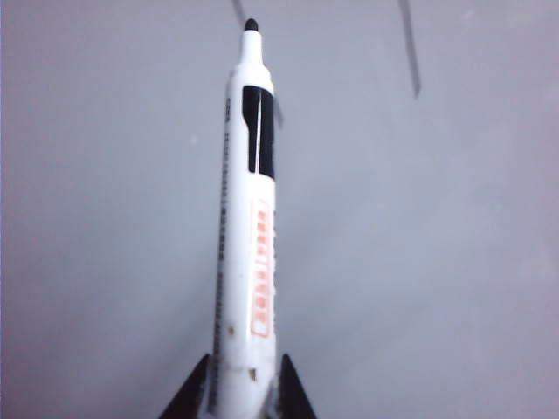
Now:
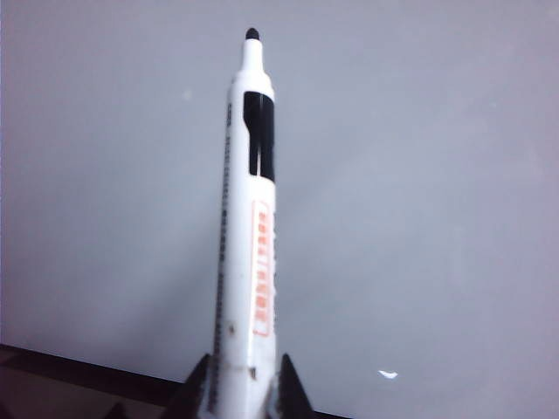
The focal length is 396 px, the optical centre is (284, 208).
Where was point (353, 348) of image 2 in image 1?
out of view
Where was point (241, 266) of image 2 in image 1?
moved
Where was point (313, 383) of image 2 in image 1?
out of view
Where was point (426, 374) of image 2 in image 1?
out of view
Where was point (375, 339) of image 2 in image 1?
out of view
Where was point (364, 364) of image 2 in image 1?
out of view
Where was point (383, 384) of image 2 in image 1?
out of view
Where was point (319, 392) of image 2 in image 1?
out of view
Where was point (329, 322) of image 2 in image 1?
out of view
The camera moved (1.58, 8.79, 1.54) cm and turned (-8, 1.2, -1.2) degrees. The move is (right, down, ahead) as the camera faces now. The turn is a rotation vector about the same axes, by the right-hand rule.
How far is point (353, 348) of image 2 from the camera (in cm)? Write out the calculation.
In image 1: out of view, so can't triangulate
Estimated depth ~ 40.1 cm
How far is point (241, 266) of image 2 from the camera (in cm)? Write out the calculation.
In image 1: it moved, so can't triangulate
Estimated depth ~ 9.6 cm
